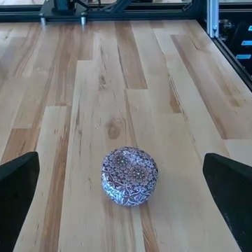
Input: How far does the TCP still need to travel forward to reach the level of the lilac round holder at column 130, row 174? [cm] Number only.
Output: 11.5
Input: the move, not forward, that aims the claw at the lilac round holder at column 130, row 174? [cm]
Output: 2.0 to the right and 7.4 down
